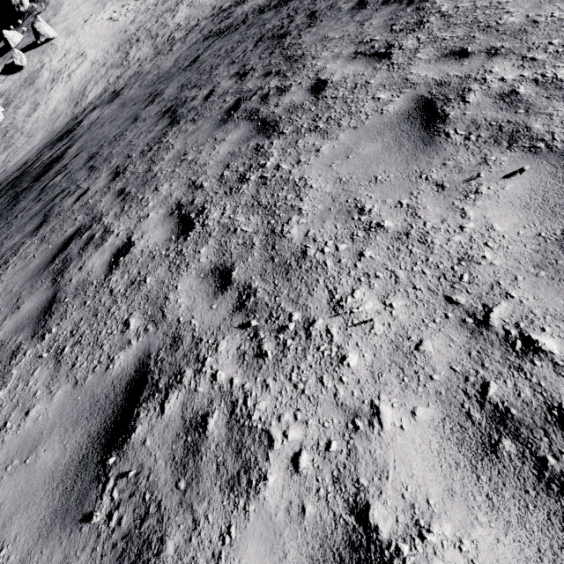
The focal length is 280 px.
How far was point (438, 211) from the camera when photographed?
2301 mm

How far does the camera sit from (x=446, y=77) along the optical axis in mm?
3387

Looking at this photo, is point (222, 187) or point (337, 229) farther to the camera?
point (222, 187)

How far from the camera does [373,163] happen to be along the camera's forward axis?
2939mm

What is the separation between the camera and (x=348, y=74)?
14.9 feet

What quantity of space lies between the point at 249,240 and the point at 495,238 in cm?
209

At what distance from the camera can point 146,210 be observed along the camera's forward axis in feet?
14.6

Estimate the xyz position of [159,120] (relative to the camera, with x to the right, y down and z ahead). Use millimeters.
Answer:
(-3617, -4758, 8297)

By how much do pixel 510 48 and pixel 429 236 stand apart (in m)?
2.98

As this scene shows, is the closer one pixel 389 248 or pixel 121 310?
pixel 389 248

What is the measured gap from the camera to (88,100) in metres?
26.6

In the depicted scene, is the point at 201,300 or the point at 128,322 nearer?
the point at 201,300

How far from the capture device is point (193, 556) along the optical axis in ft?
4.99

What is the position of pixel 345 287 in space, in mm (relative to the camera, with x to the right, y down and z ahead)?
(488, 44, 2186)

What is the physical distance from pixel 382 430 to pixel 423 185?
81.2 inches

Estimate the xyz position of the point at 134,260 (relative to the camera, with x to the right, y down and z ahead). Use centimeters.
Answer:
(-190, -28, 363)

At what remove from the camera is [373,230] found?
2424 mm

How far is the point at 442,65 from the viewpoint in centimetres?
359

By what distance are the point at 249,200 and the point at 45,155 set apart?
811 inches

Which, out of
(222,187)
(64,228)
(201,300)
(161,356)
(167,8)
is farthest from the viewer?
(167,8)

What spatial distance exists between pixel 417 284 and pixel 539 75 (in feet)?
9.04

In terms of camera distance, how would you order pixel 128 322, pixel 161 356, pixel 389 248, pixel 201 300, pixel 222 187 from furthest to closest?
pixel 222 187 → pixel 128 322 → pixel 201 300 → pixel 161 356 → pixel 389 248

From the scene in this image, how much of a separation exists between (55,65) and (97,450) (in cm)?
5187
